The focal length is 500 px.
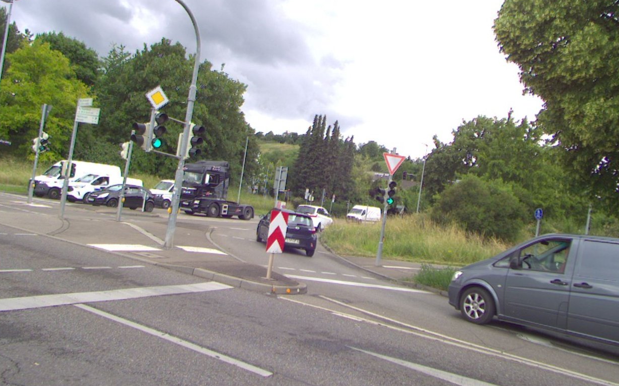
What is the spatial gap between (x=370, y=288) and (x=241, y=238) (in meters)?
9.22

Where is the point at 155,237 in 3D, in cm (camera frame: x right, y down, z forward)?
(-453, 128, 1453)

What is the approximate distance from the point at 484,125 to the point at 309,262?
34074 mm

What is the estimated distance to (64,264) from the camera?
8376mm

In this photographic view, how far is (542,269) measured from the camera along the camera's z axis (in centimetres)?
830

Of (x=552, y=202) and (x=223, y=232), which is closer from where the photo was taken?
(x=223, y=232)

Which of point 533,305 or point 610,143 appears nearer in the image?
point 533,305

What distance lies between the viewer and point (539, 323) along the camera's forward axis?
26.7 ft

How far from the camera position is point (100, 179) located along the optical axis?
104ft

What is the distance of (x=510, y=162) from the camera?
3718 centimetres

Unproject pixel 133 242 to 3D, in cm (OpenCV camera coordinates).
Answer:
(-453, 123, 1270)

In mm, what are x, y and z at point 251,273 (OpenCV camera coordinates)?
(-1110, 1485, 9423)

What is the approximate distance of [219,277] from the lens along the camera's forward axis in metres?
8.76

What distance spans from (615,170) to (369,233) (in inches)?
554

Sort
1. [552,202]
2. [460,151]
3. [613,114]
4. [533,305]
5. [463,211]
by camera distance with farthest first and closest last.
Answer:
[460,151], [552,202], [463,211], [613,114], [533,305]

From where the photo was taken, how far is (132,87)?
2239 inches

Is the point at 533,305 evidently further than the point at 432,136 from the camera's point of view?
No

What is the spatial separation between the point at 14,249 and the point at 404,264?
1362cm

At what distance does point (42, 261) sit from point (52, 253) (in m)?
1.12

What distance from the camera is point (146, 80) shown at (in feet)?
197

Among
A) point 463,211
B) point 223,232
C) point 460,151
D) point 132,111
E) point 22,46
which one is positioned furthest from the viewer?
point 132,111

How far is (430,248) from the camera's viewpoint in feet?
74.3

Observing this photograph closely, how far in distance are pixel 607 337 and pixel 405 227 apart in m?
17.9
